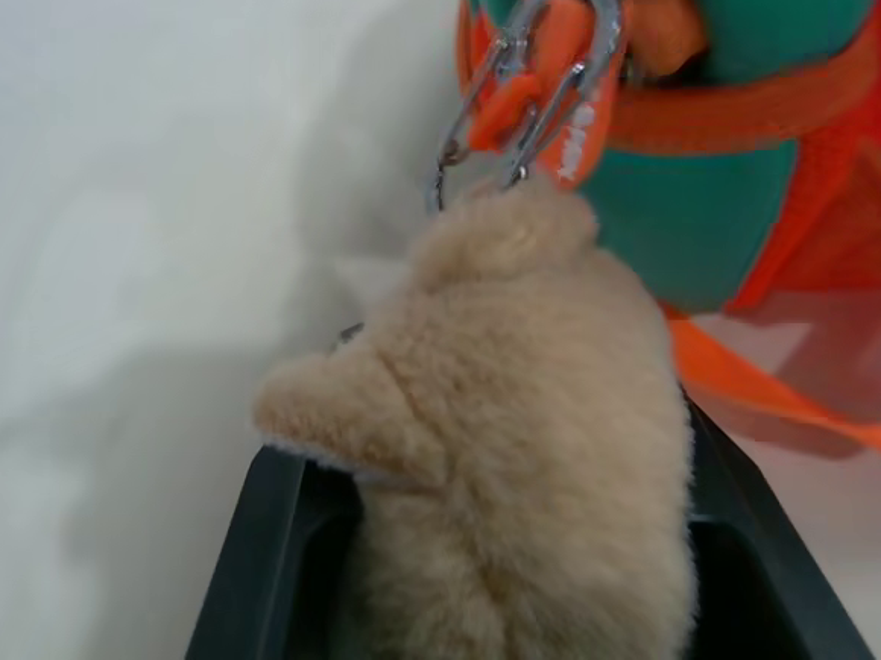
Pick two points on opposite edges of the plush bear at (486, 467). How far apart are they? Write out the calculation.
Real size ~ 3.8 cm
Edges: (360, 528), (675, 377)
Apparent size = sqrt((675 - 360)**2 + (528 - 377)**2) = 349 px
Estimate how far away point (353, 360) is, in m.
0.064
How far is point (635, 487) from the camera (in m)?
0.057
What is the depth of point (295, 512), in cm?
6.0
